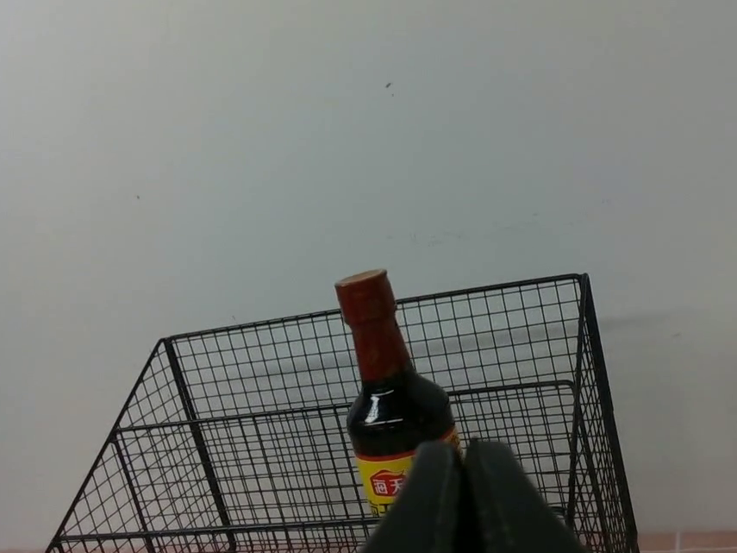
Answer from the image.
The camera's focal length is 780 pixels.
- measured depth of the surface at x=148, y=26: 673 mm.
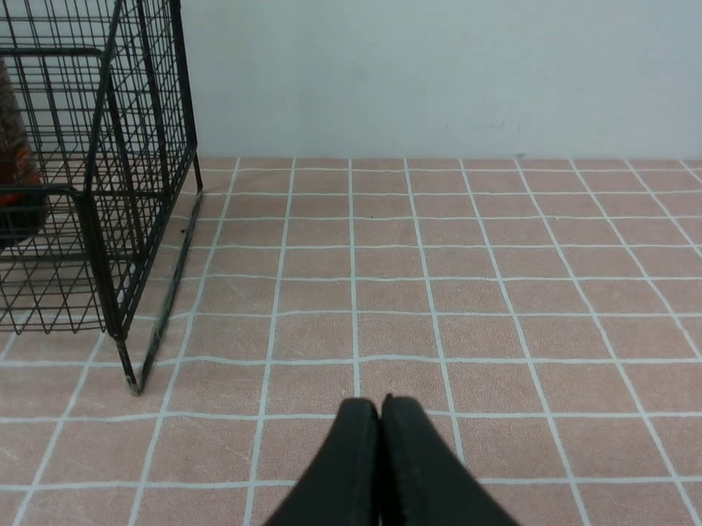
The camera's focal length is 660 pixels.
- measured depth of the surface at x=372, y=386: 352 mm.
